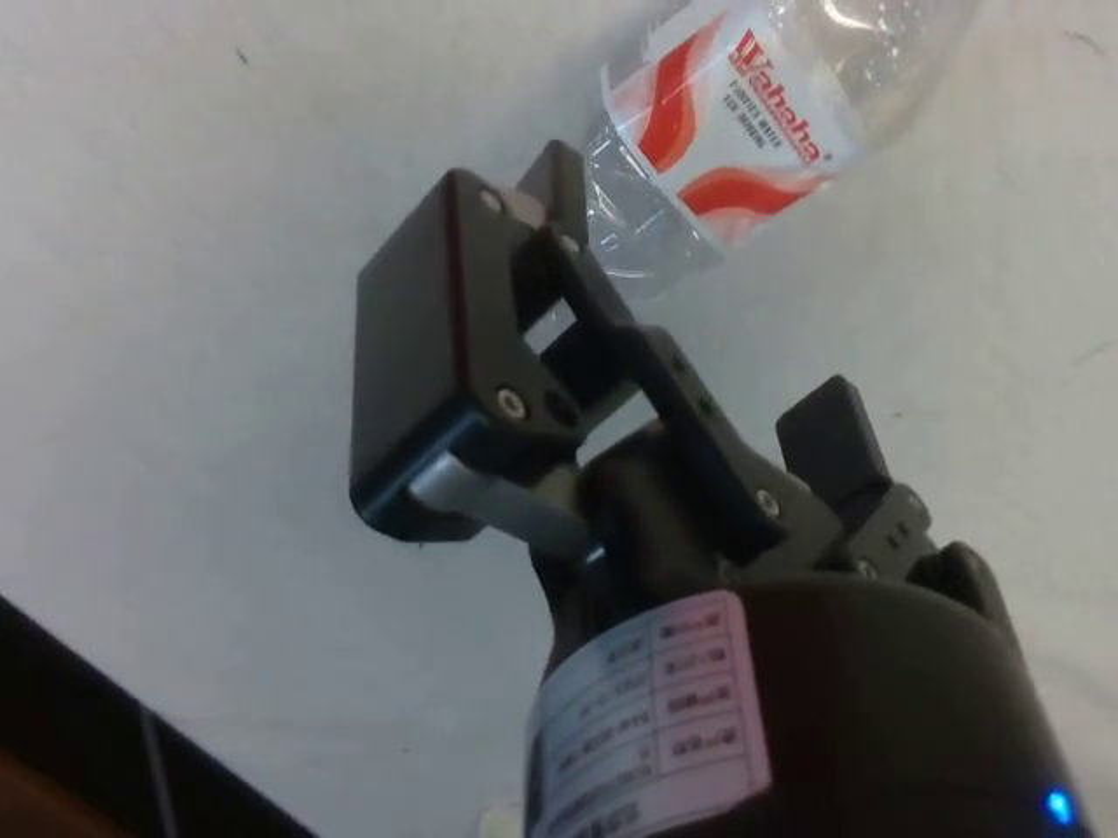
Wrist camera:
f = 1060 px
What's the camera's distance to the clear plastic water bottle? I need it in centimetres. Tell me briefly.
Approximately 28.3 cm.
